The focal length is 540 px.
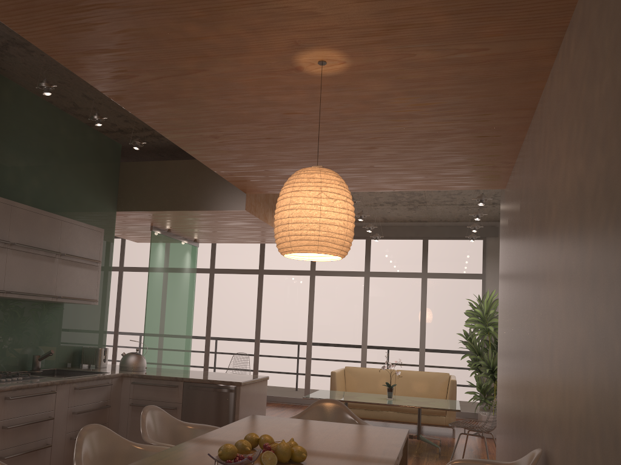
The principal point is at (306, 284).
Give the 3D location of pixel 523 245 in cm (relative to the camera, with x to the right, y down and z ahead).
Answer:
(148, -27, 367)

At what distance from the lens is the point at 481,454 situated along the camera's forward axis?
6.41 m

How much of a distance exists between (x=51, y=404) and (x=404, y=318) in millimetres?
6503

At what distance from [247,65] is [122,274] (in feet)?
29.2

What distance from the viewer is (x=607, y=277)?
1.68 meters

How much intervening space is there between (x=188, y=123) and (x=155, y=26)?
123 centimetres

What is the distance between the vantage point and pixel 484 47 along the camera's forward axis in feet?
8.47

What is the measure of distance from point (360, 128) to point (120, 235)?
5.10 meters

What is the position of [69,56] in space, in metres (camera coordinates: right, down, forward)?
(-1.27, -1.22, 2.87)

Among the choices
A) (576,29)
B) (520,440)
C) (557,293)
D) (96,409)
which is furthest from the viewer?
(96,409)

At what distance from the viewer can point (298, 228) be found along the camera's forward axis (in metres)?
2.54

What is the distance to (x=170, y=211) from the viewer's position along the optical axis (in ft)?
19.3

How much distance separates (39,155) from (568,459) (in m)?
4.85

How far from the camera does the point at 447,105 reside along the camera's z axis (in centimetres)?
325

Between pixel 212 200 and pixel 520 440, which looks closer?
pixel 520 440

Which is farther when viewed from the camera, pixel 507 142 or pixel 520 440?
pixel 507 142

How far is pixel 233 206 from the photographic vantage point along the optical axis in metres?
5.71

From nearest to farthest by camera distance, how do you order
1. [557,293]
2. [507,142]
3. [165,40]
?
[557,293] < [165,40] < [507,142]

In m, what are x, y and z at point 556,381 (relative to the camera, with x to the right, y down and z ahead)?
(1.14, 0.44, 2.43)

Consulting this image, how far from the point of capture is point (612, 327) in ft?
5.31

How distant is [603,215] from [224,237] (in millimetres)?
6111

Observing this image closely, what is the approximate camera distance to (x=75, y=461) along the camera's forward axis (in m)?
2.45
